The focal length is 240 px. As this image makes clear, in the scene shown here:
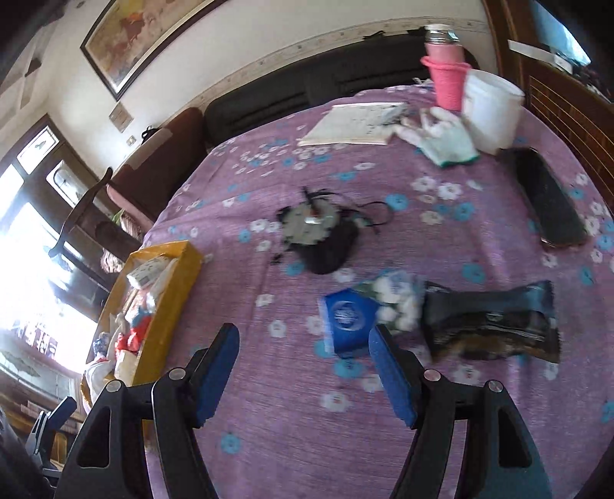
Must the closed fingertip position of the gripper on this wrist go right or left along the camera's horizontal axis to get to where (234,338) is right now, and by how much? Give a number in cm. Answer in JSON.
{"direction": "left", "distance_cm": 3.5}

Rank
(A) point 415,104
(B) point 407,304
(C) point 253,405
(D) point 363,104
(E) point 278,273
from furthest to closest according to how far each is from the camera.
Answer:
(D) point 363,104, (A) point 415,104, (E) point 278,273, (C) point 253,405, (B) point 407,304

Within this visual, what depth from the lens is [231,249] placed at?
1.060 feet

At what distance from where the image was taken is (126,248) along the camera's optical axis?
778mm

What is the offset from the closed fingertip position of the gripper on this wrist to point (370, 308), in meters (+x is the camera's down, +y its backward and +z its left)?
(-0.004, -0.041, -0.050)

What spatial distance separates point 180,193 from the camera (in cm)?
55.9

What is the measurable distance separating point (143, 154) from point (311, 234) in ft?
4.949

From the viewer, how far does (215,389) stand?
7.9 cm

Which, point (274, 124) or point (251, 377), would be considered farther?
point (274, 124)

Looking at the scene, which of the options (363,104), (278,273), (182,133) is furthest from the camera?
(182,133)

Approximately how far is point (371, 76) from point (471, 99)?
45.38 inches

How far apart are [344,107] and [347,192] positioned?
322mm

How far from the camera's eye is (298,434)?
155mm

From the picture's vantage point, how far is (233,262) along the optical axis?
305mm

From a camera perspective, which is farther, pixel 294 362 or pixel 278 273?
pixel 278 273

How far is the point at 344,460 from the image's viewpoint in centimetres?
12.9

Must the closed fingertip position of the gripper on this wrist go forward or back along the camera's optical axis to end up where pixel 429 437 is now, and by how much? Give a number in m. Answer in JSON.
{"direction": "back", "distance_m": 0.085}

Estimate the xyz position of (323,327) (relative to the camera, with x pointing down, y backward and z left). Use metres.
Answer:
(0.056, -0.204, -0.018)

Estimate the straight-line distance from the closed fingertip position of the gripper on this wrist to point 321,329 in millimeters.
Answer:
79

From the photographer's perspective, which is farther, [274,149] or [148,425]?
[274,149]

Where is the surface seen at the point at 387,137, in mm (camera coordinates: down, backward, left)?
(-204, -324, -135)

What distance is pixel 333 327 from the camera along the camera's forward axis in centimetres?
17.6

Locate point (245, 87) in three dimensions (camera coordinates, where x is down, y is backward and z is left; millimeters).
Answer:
(-1181, -1212, 387)

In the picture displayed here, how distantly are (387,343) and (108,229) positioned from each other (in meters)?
1.057

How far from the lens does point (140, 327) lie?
0.845 feet

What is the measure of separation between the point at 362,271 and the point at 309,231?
0.208 feet

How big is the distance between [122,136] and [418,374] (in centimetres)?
295.0
